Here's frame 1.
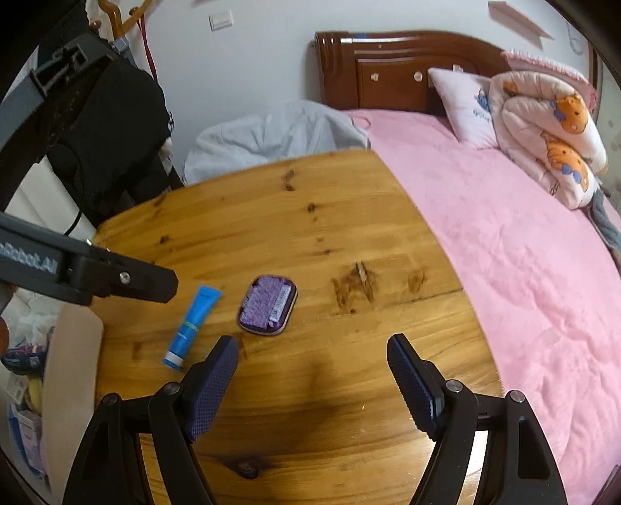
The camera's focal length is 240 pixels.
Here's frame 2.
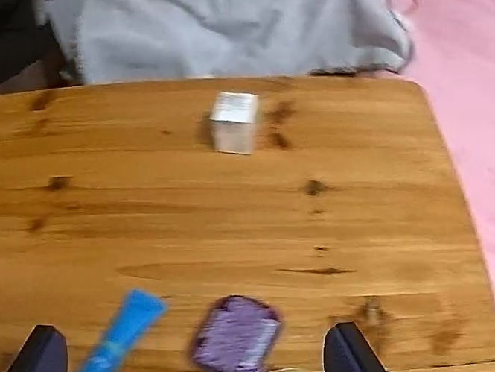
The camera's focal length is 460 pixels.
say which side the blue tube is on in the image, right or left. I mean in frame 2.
left
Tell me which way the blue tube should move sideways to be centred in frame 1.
right
